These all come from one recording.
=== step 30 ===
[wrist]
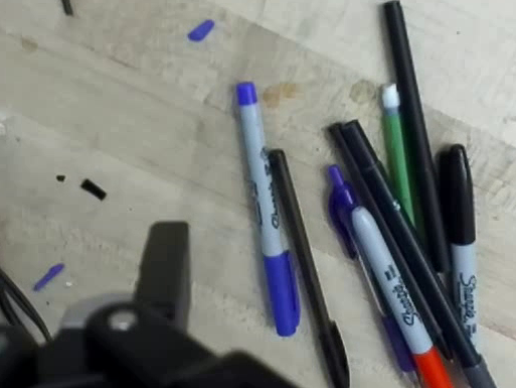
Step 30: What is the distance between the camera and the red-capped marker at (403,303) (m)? 0.371 m
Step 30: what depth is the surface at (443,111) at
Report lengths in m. 0.354 m
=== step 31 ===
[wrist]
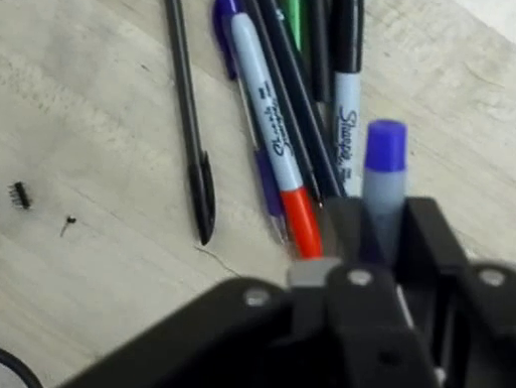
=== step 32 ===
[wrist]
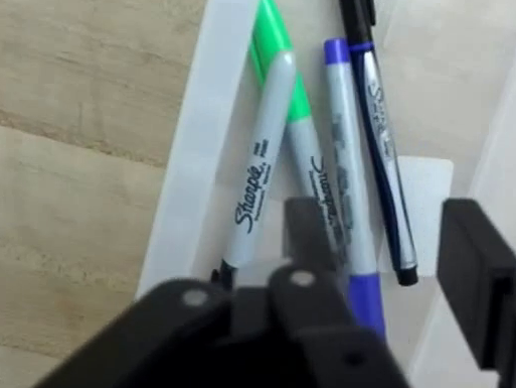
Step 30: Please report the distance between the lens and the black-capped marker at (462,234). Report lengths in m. 0.364 m
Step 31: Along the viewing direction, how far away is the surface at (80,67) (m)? 0.365 m
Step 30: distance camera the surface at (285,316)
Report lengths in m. 0.386 m
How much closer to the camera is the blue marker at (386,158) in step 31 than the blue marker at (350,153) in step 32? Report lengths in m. 0.132 m
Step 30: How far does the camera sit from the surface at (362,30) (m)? 0.342 m
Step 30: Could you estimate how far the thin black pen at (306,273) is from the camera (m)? 0.384 m
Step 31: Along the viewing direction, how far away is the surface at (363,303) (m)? 0.120 m
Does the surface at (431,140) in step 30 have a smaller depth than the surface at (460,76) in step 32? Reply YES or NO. NO
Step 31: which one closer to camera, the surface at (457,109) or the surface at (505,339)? the surface at (505,339)
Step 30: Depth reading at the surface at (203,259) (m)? 0.392 m
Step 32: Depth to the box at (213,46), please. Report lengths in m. 0.172 m
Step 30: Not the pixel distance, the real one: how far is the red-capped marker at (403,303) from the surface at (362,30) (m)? 0.137 m
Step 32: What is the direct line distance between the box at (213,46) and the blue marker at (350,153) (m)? 0.133 m
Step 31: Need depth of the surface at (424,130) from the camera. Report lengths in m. 0.357 m
